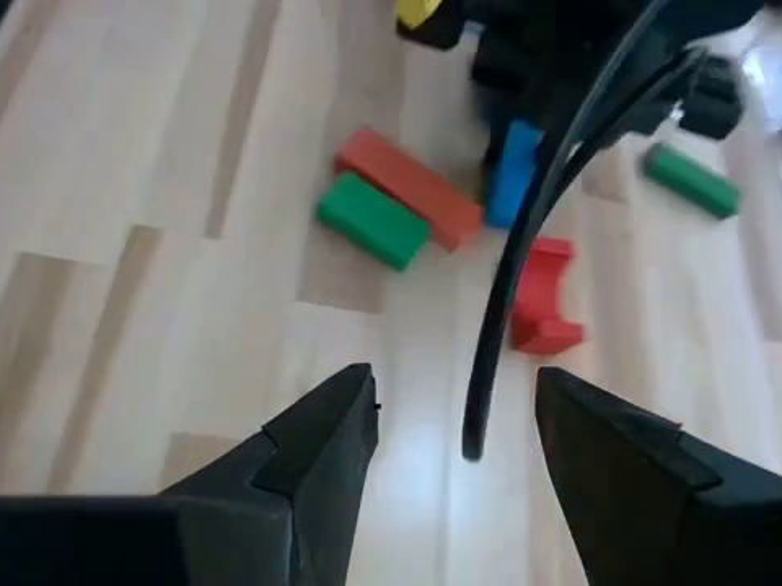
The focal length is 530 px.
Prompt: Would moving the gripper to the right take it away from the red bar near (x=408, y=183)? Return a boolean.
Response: True

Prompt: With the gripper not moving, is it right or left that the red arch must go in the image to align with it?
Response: left

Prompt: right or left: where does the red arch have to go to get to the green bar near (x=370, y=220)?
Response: left

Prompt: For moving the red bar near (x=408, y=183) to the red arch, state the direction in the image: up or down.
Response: down

